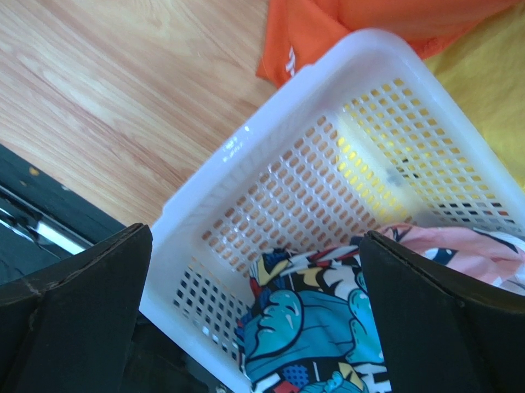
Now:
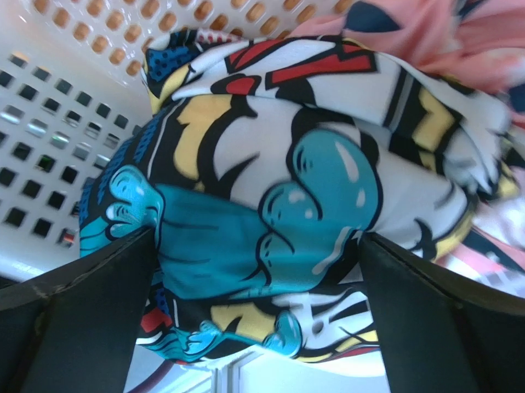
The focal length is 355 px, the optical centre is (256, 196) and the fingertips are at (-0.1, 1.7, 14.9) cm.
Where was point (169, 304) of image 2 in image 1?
[309, 367]
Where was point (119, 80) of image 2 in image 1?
[234, 273]
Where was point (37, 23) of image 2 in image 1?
[201, 243]
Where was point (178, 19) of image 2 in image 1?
[268, 244]
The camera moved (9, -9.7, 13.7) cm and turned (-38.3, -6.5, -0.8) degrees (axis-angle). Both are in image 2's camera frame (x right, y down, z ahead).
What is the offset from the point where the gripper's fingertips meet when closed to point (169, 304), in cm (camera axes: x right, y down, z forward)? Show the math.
Match in image 1: (309, 367)
Lens distortion: small
With the camera's turn undone = (309, 367) rotated by (38.3, 6.5, 0.8) degrees = (346, 118)
Disparity in y = 118 - 304 = -186 px
Pixels from centre = 118 - 196 = -78 px
Depth = (focal length * move down - pixels from centre * move ahead) / disparity = (355 * (-9.7) - (-78) * 13.7) / (-186) = (-3443.5 - (-1068.6)) / (-186) = -2374.9 / (-186) = 12.8 cm
Right of the camera = (x - centre x) * depth / focal length = (169 - 256) * 12.8 / 355 = -3.1 cm
Down from the camera = (y - centre y) * depth / focal length = (304 - 196) * 12.8 / 355 = 3.9 cm
From the fingertips = (right, down, depth) - fingertips = (-3.1, 3.9, 12.8) - (-0.1, 1.7, 14.9) = (-3.0, 2.2, -2.1) cm
Is that point where the fingertips would close? maybe
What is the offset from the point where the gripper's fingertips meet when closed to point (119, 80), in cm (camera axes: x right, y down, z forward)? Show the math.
Match in image 1: (234, 273)
Lens distortion: small
With the camera's turn undone = (234, 273) rotated by (38.3, 6.5, 0.8) degrees = (276, 22)
Disparity in x = 276 - 119 = 157 px
Pixels from centre = 276 - 256 = 20 px
Depth = (focal length * move right - pixels from centre * move ahead) / disparity = (355 * 9 - 20 * 13.7) / 157 = (3195 - 274) / 157 = 2921 / 157 = 18.6 cm
Right of the camera = (x - centre x) * depth / focal length = (119 - 256) * 18.6 / 355 = -7.2 cm
Down from the camera = (y - centre y) * depth / focal length = (80 - 196) * 18.6 / 355 = -6.1 cm
From the fingertips = (right, down, depth) - fingertips = (-7.2, -6.1, 18.6) - (-0.1, 1.7, 14.9) = (-7.1, -7.8, 3.7) cm
Is that point where the fingertips would close? no
